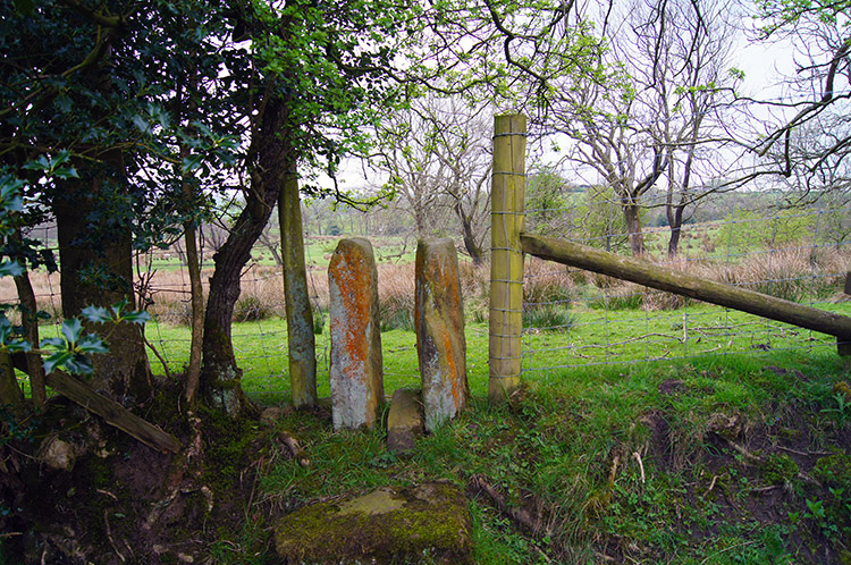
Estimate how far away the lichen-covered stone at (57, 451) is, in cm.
320.7
